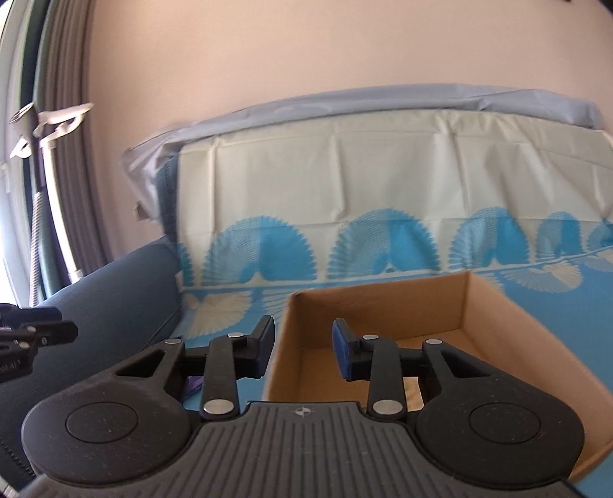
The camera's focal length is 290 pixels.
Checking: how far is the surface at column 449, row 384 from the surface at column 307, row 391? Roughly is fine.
32 cm
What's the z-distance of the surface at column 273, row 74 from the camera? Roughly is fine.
74 cm
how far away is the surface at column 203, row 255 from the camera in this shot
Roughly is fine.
66 cm
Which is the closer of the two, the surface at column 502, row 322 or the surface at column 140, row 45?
the surface at column 502, row 322
